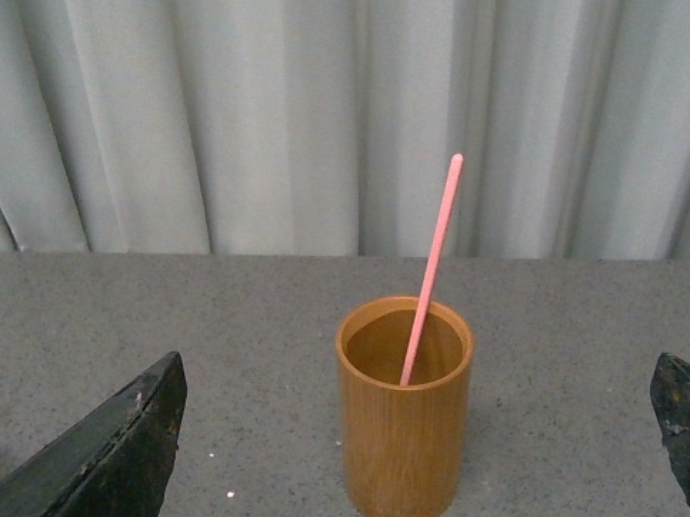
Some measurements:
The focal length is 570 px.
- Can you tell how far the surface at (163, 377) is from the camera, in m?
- 0.091 m
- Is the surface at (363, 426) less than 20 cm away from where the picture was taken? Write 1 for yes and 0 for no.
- 0
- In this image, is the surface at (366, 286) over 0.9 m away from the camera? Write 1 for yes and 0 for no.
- 0
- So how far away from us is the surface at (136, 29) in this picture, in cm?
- 52.1 cm
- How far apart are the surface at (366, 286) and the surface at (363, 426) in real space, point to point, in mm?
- 276 mm
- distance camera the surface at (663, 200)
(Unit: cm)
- 60.7 cm
